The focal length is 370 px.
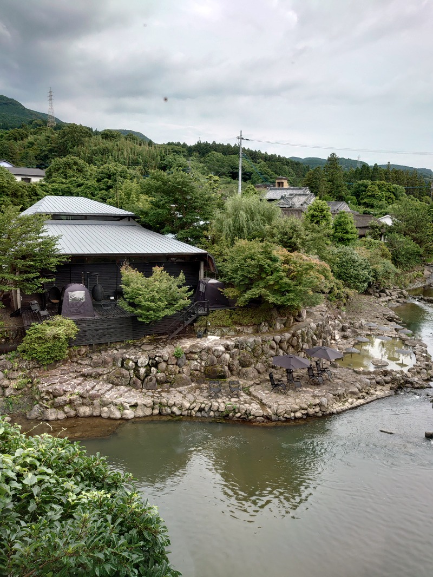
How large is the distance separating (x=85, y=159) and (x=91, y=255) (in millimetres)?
44949

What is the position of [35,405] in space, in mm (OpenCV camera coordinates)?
(-6392, 4130, 13133)

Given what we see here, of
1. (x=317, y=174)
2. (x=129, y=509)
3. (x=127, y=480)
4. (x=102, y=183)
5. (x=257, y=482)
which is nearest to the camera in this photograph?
(x=129, y=509)

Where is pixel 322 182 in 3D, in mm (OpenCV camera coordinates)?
(17789, -17698, 62031)

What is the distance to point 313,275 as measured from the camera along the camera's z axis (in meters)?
17.6

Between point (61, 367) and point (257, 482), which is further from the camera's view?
point (61, 367)

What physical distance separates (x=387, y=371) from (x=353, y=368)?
1.46m

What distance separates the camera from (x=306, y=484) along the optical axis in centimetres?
1056

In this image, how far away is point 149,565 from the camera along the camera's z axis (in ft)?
17.5

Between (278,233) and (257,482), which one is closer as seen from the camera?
(257,482)

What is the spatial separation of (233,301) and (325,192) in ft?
161

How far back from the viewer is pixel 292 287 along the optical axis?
16938 mm

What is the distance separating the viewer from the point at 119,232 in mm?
21375

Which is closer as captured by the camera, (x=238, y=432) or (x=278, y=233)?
(x=238, y=432)

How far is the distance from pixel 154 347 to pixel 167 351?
67cm

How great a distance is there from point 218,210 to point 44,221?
10.3m

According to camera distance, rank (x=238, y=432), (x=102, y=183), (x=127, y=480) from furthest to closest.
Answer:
(x=102, y=183) → (x=238, y=432) → (x=127, y=480)

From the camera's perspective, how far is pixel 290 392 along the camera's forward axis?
48.8ft

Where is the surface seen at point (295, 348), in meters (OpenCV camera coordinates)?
(3.71, 2.82, 17.47)

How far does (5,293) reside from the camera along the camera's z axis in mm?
20094

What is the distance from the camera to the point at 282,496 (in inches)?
399

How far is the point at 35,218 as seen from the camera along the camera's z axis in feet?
52.7

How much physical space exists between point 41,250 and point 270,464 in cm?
1222
